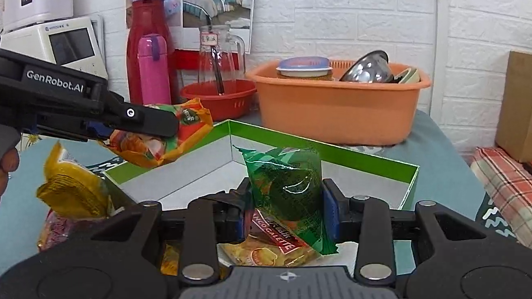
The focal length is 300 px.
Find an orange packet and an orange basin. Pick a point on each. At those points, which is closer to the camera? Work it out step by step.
Orange packet: pixel (190, 127), depth: about 20.2 cm
Orange basin: pixel (340, 102), depth: about 46.2 cm
Depths: 20.2 < 46.2
Closer to the camera: orange packet
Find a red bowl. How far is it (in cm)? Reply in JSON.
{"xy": [218, 98], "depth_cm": 59.1}
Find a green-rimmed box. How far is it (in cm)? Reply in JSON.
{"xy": [369, 161], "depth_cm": 31.9}
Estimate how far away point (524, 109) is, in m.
0.533
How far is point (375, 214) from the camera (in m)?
0.081
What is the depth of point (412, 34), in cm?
64.7
